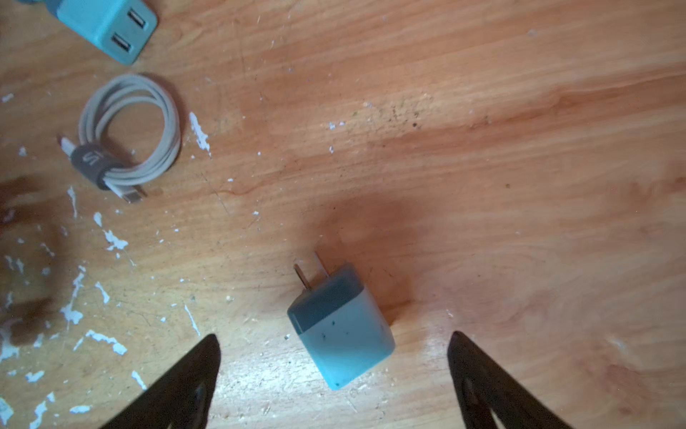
Point 389,366 is how far from the camera? (in mm) 143 mm
How much further away from here is point 56,229 than point 499,377? (in mm) 101 mm
Checking: how far is point 490,74 from my camera right now? (in mm) 149 mm
Taking depth into account, what's the distance between point 499,377 and point 389,366? (in mm) 85 mm
